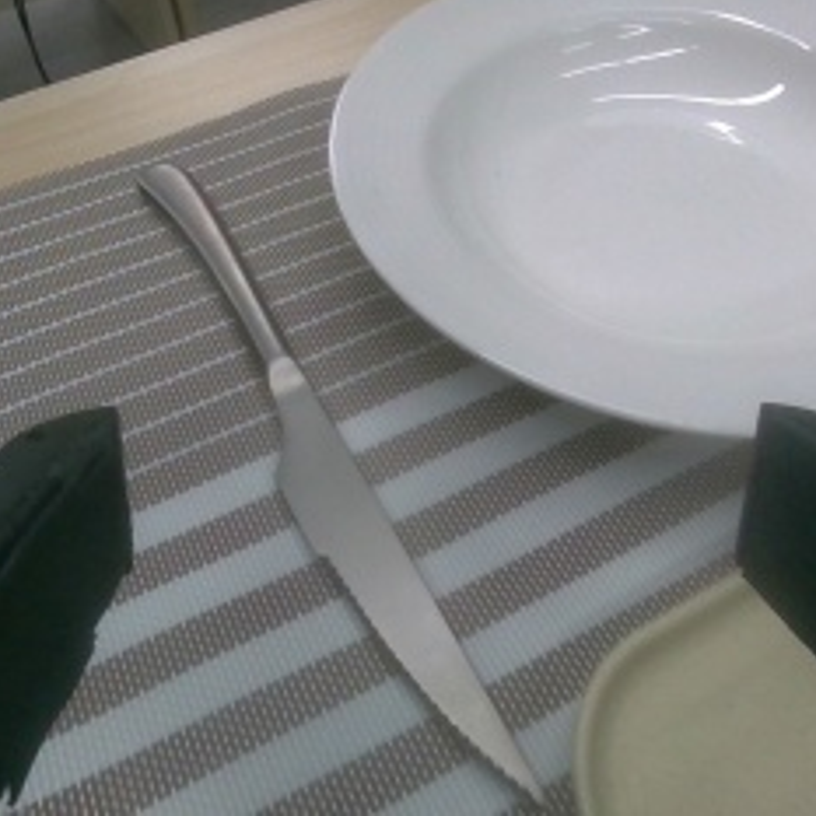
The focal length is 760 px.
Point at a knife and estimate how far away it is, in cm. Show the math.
Position in the image: (337, 509)
Endpoints: (292, 514), (359, 476)
Span in pixels = sqrt((359 - 292)**2 + (514 - 476)**2) = 77 px
True span ~ 2.0 cm
Distance = focal length * true span / span in pixels = 760 * 2.0 / 77 = 19.7 cm
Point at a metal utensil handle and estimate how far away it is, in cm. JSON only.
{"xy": [166, 183], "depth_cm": 26.5}
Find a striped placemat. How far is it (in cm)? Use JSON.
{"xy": [243, 709], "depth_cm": 17.0}
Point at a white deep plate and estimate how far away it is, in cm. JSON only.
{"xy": [723, 197], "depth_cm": 24.7}
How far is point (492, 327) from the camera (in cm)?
18.8
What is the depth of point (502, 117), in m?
0.262
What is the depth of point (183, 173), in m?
0.267
